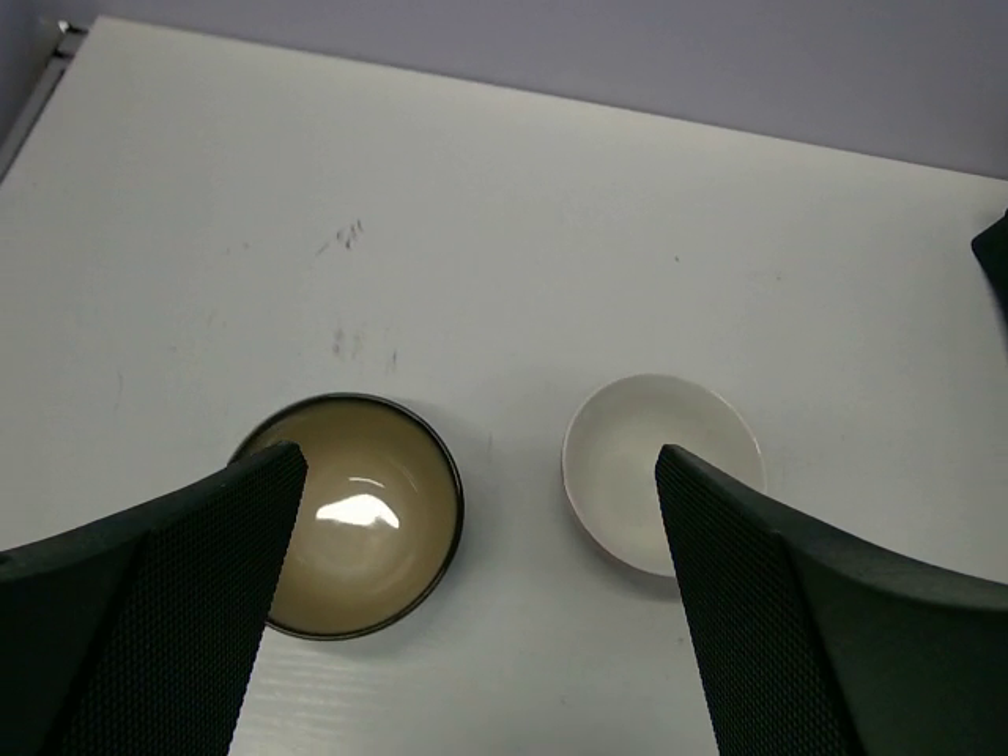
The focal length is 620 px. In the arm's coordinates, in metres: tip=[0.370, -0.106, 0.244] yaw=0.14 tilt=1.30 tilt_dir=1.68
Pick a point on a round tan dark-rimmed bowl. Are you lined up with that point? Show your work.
Round tan dark-rimmed bowl: pixel (375, 534)
Where the gripper would land, going straight down: (445, 556)
Gap right in the picture ≈ -0.039 m
Gap up in the picture ≈ 0.020 m
Picture right, in the arm's axes = (cos(yaw), sin(yaw)) = (cos(0.14), sin(0.14)) = (0.990, 0.140)
Picture up, in the arm's axes = (-sin(yaw), cos(yaw)) = (-0.140, 0.990)
Move = gap right × picture right + gap up × picture up = -0.039 × (0.990, 0.140) + 0.020 × (-0.140, 0.990) = (-0.041, 0.014) m
New position = tip + move = (0.370, -0.106) + (-0.041, 0.014) = (0.329, -0.092) m
Length of the move = √((-0.041)² + 0.014²) = 0.043 m
Lined up (within 0.02 m)? 0.043 ≥ 0.02, so no
